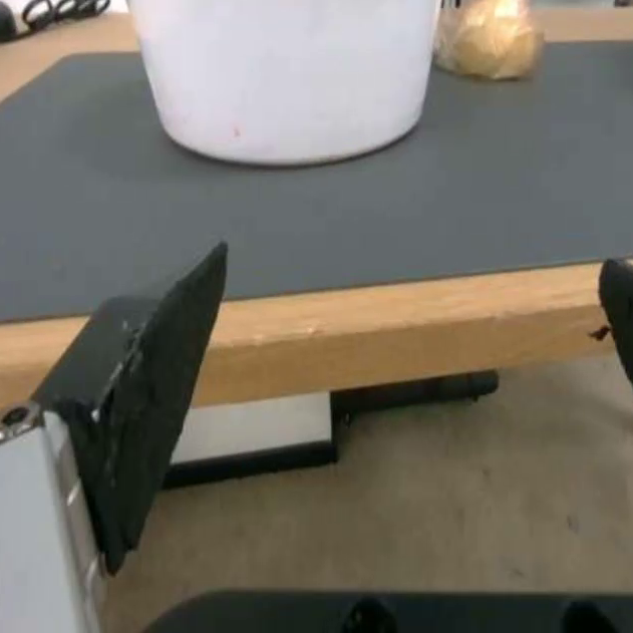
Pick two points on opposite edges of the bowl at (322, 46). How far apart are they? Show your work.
Actual size ≈ 18.5 cm
Edge pixels: (136, 31), (432, 55)
Size in the image = sqrt((432 - 136)^2 + (55 - 31)^2) = 297 px
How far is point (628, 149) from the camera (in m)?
0.339
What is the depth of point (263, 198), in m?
0.277
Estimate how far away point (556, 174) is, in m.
0.310
